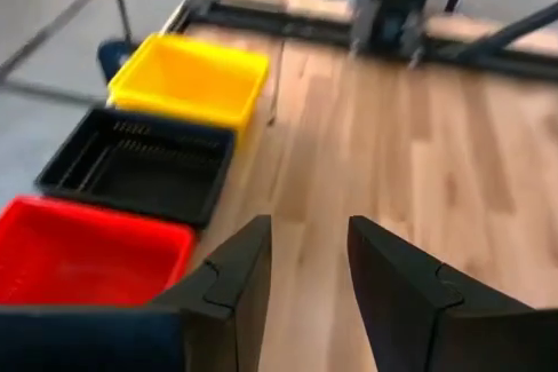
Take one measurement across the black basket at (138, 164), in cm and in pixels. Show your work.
Real size ≈ 15.9 cm
Opposite edges: (62, 145), (223, 181)
Size in pixels = √((223 - 62)² + (181 - 145)²) = 165 px
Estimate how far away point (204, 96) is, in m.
0.505
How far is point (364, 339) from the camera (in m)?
0.365
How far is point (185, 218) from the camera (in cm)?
32.1
